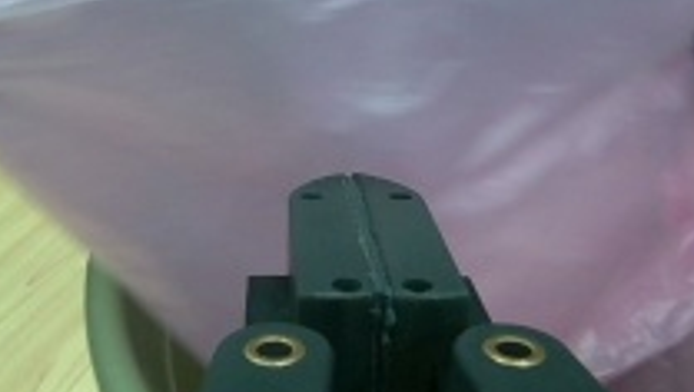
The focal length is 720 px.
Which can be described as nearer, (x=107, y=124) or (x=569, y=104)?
(x=107, y=124)

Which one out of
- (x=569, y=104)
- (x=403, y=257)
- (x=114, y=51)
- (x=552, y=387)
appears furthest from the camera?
(x=569, y=104)

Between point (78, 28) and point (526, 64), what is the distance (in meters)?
0.09

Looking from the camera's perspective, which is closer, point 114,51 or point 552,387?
point 552,387

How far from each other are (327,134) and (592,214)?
0.06m

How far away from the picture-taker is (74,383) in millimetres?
378

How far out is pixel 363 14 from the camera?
14.5cm

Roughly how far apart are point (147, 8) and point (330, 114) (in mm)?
40

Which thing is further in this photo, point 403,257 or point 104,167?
point 104,167

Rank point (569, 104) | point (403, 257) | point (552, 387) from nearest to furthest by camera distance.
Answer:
point (552, 387)
point (403, 257)
point (569, 104)

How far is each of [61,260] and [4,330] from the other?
60 mm

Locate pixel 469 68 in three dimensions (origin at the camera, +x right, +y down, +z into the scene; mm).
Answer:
(25, -26, 151)

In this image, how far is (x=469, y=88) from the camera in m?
0.15

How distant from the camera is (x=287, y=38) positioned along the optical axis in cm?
14.0

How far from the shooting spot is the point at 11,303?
1.405 feet

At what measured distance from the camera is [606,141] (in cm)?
15.8

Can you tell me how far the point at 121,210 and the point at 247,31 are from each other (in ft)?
0.14

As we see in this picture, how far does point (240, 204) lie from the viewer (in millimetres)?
143

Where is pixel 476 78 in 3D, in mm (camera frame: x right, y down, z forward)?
(26, -24, 151)

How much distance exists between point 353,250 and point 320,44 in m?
0.06

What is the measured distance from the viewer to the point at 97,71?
0.440 feet

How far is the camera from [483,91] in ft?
0.49

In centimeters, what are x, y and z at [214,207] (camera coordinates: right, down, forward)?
(-2.7, 0.2, 14.2)
